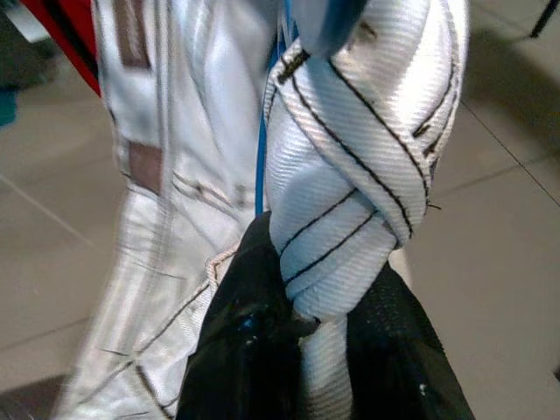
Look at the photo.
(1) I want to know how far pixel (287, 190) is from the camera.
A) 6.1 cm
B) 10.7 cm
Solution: A) 6.1 cm
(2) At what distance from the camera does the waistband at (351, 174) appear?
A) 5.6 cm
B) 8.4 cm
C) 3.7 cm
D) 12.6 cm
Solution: A) 5.6 cm
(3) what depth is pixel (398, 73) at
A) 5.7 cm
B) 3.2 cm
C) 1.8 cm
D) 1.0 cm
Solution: A) 5.7 cm
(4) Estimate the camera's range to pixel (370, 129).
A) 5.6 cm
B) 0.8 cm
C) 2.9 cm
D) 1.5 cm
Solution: A) 5.6 cm
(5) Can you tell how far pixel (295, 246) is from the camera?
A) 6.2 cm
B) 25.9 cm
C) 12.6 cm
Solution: A) 6.2 cm
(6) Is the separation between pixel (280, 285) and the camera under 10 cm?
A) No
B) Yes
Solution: B) Yes
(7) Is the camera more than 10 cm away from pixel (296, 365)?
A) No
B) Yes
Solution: A) No
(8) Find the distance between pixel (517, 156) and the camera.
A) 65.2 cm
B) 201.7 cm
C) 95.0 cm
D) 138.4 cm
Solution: C) 95.0 cm
